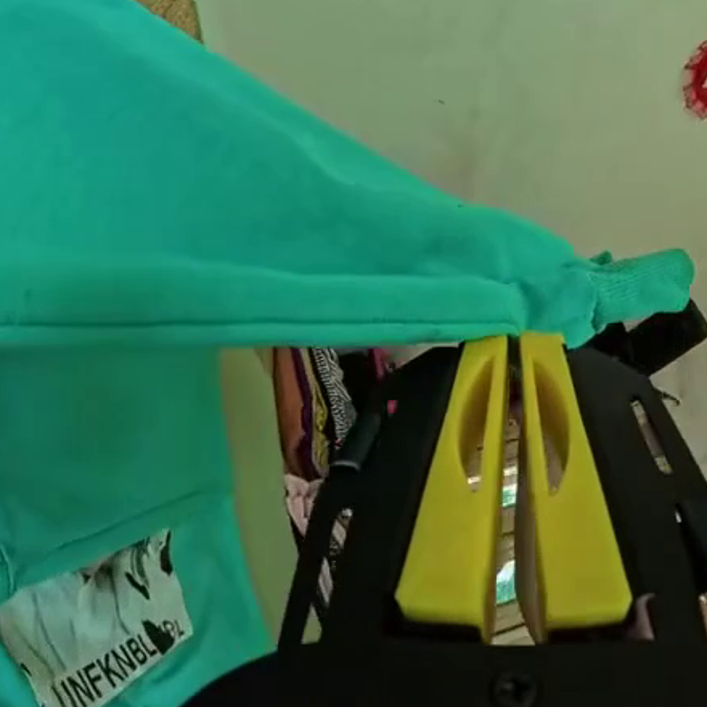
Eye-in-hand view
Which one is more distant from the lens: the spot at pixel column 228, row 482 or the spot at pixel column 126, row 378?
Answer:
The spot at pixel column 228, row 482 lies farther out.
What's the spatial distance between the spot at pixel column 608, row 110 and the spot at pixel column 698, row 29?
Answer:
Straight line: 11.6 inches.
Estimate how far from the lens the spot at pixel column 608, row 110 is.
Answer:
Roughly 33.7 inches from the viewpoint.
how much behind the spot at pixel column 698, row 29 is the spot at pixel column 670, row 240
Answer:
Estimated 28.8 inches.
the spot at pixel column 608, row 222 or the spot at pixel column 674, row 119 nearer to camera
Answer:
That would be the spot at pixel column 674, row 119.
